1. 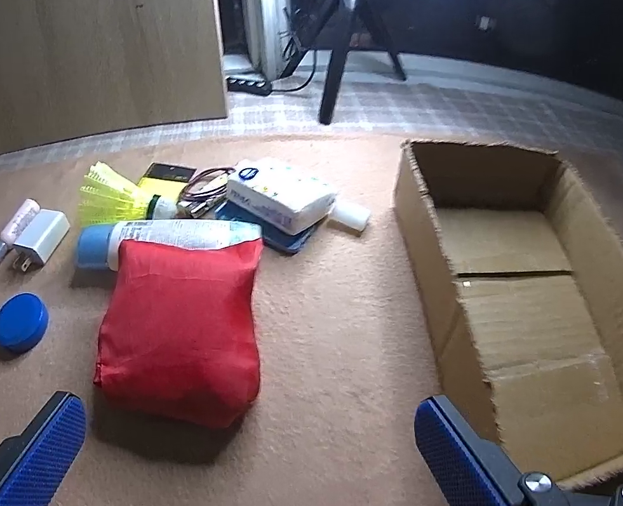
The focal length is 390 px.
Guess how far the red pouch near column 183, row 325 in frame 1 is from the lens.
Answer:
208mm.
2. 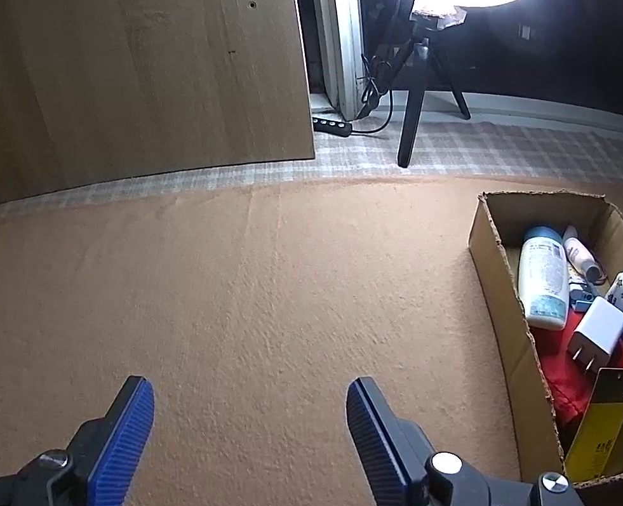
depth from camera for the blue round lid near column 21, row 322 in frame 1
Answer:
234mm.
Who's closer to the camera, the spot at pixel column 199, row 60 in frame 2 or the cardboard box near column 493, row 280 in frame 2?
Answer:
The cardboard box near column 493, row 280 in frame 2.
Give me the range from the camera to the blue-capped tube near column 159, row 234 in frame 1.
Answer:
275mm.
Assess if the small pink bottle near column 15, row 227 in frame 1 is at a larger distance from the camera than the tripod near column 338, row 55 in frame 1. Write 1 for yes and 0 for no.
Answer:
0
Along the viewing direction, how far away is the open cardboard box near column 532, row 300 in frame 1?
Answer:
276mm.
